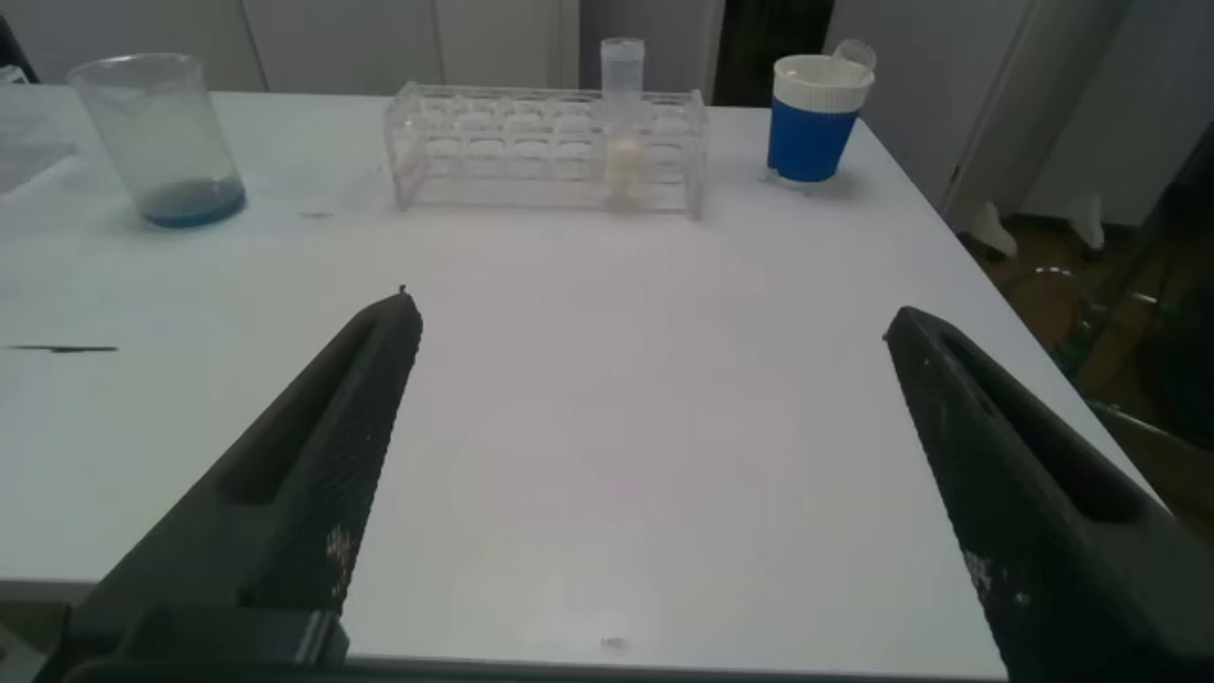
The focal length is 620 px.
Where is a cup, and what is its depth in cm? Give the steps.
Pixel: (145, 95)
Opposite edges: (129, 55), (188, 227)
Size in the image = √((188 - 129)² + (227 - 55)²) = 182 px
Real size ≈ 12.3 cm
Depth = focal length · real size / size in the image = 620 · 12.3 / 182 = 41.9 cm
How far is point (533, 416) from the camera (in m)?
0.32
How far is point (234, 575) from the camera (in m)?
0.07
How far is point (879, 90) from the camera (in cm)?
149.9
